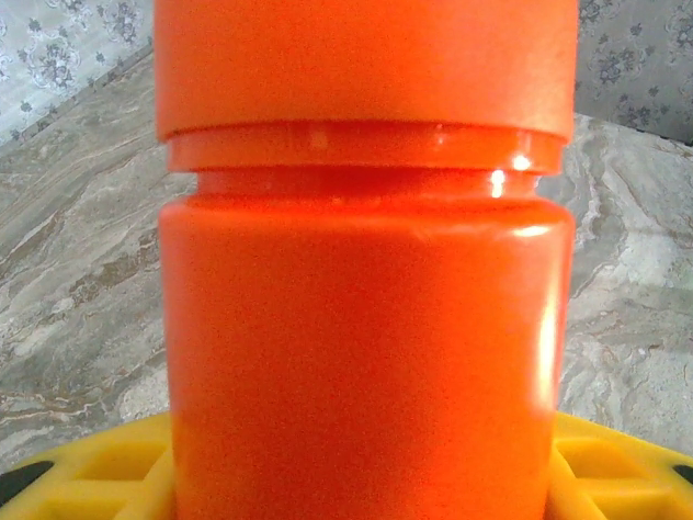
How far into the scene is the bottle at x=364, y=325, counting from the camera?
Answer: 4.8 centimetres
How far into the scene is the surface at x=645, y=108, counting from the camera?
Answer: 57.1 centimetres
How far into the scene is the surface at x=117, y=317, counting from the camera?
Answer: 35.7 centimetres
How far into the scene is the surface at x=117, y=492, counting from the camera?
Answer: 5.7 centimetres
